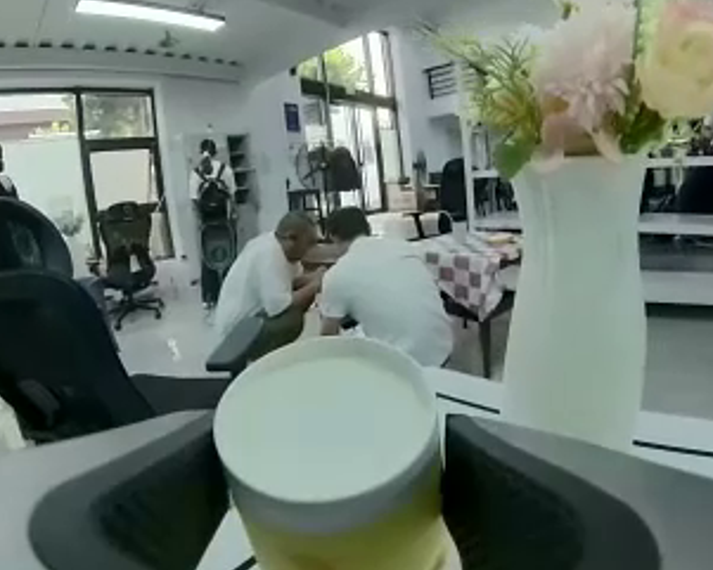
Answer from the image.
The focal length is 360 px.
Query: how far is the spot at (105,407) from the spot at (607,27) in real life
In centimeters, please.
Result: roughly 74.6 centimetres
Query: Which is the closer of the two, the spot at (529,386) or the spot at (72,74)?
Result: the spot at (529,386)
Query: Pick the farther one: the spot at (261,34) or the spot at (105,407).
Result: the spot at (261,34)
Query: Could you estimate how far the spot at (609,145) is from the camera in centimeters?
Result: roughly 13.4 centimetres
